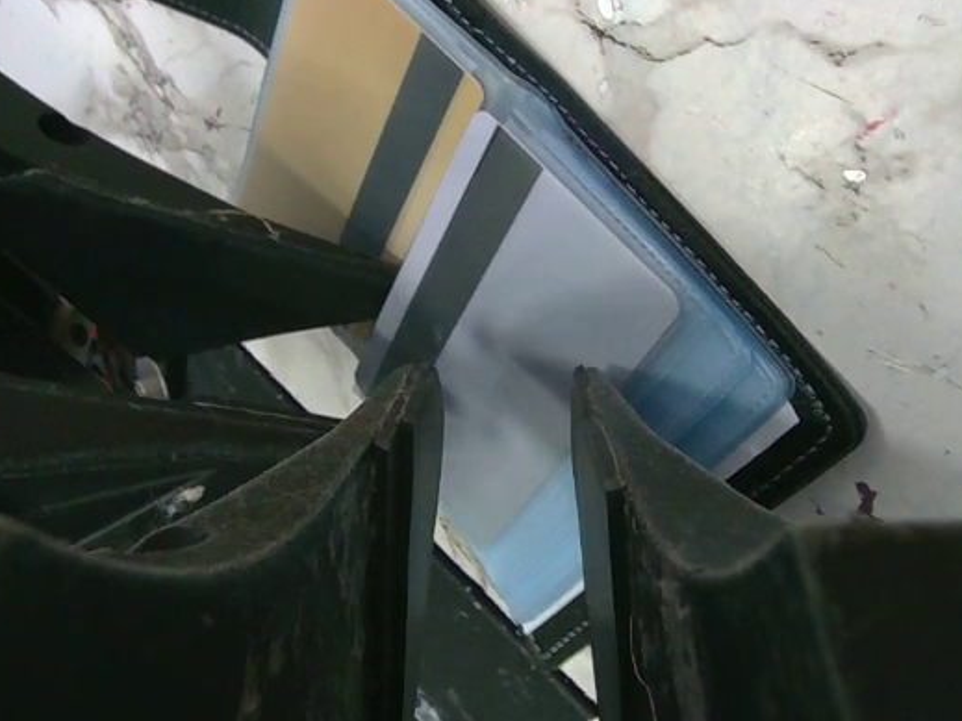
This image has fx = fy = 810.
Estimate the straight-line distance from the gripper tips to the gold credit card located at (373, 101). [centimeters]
7.2 centimeters
